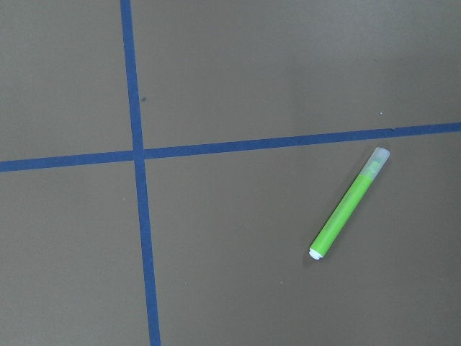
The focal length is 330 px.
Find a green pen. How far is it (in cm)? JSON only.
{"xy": [351, 200], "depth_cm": 33.9}
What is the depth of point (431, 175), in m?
0.362
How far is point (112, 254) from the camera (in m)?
0.325
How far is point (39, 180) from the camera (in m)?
0.321
